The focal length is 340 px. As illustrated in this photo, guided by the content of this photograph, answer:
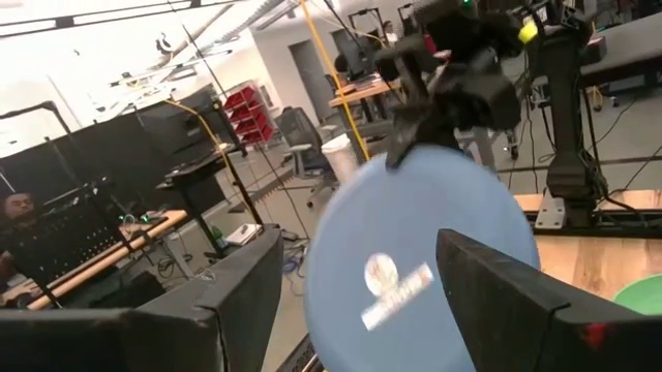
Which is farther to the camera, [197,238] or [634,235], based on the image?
[197,238]

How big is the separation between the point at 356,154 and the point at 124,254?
6.739 ft

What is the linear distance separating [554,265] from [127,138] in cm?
339.2

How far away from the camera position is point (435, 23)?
1.196ft

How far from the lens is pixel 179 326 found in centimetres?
4.8

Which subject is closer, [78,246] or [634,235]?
[634,235]

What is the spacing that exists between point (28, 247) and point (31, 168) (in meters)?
1.30

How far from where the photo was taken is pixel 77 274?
6.125 ft

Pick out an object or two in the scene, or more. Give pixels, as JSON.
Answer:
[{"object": "blue plate", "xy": [419, 274]}]

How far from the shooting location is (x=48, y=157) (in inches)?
107.99

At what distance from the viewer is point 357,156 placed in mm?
3239

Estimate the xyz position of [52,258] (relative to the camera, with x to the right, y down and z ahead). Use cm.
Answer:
(-155.4, 38.2, 183.0)

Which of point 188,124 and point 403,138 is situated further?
point 188,124

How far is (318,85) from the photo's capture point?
5465 millimetres

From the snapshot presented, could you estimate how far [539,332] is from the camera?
0.06 m

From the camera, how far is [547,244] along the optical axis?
71.0cm

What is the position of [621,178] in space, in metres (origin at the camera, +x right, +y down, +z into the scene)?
(1.788, -0.071, 2.065)

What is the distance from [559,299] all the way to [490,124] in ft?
1.03
